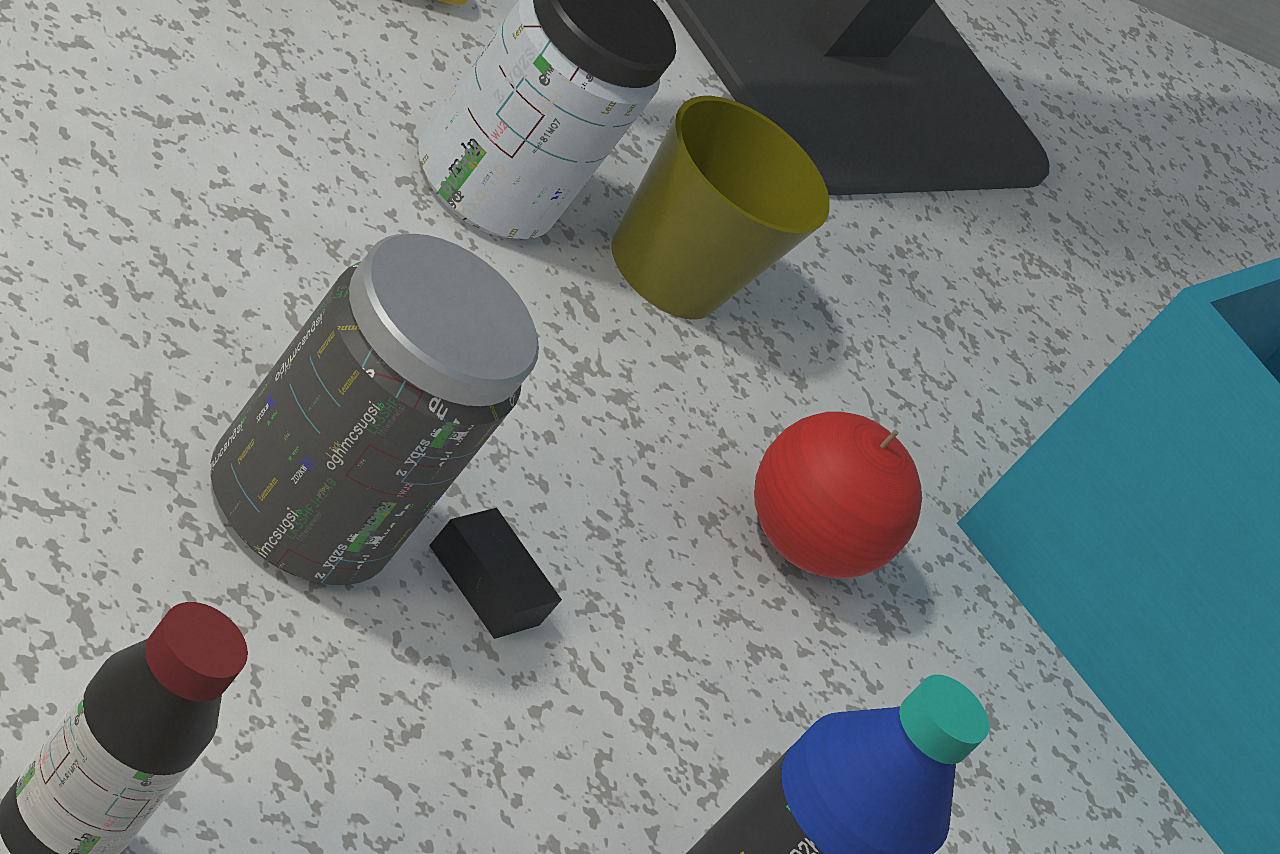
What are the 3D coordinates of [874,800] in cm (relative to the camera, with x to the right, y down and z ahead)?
(8.3, 13.3, 114.3)

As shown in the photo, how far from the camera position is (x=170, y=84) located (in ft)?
4.58

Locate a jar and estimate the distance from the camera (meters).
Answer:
[374,409], 1.174 meters

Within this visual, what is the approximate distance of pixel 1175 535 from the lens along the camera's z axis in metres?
1.44

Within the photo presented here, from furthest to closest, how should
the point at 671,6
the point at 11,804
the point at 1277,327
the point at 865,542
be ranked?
the point at 671,6 → the point at 1277,327 → the point at 865,542 → the point at 11,804

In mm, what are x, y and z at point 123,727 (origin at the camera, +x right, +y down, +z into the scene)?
(-165, 96, 1026)

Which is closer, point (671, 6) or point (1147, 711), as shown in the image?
point (1147, 711)

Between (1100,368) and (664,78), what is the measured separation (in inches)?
10.91

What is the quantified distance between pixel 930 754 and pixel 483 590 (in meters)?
0.22

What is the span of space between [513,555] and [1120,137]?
70.7 cm

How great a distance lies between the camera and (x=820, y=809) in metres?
1.15

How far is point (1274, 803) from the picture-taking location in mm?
1438

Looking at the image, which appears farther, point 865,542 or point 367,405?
point 865,542

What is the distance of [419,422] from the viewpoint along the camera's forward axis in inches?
46.24

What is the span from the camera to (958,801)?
1.38 m

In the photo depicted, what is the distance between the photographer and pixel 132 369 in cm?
126.2

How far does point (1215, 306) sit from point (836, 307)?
215 mm

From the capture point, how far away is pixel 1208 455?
4.677 ft
